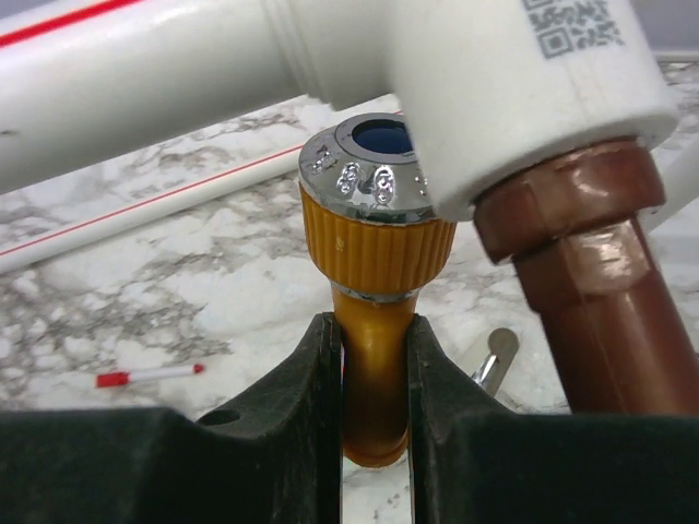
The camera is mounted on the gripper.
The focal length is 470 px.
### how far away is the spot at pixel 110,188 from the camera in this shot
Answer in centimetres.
About 55.3 centimetres.

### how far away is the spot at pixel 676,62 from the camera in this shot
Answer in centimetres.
About 45.1 centimetres.

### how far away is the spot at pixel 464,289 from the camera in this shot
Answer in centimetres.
About 43.8 centimetres.

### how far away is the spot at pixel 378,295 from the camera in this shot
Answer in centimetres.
About 11.3 centimetres.

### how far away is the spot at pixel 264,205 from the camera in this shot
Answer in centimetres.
About 50.6 centimetres.

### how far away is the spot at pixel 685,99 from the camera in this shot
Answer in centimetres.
About 43.8 centimetres.

